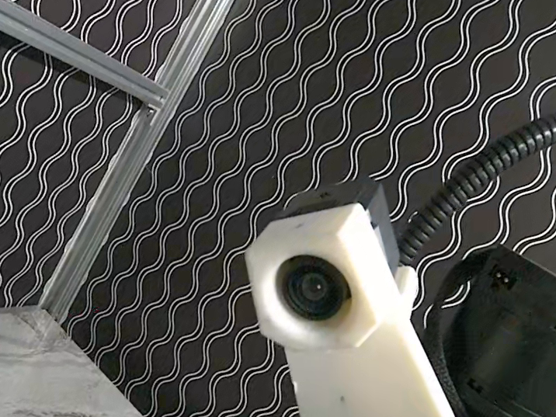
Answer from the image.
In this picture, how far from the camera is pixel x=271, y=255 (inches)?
~5.5 in

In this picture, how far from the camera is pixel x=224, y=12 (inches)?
~33.2 in

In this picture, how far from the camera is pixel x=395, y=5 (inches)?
~28.4 in

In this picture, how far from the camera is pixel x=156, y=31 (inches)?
~31.6 in

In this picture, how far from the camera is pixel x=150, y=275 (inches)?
~34.0 in

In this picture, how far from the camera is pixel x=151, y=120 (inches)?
~34.2 in

